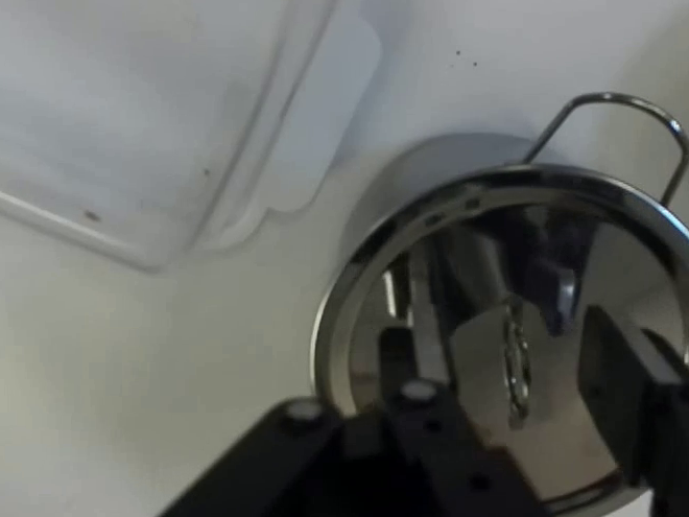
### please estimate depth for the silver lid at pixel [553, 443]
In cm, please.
18.0 centimetres

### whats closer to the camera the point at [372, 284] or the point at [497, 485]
the point at [497, 485]

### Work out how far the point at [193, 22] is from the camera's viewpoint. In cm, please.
22.9 centimetres

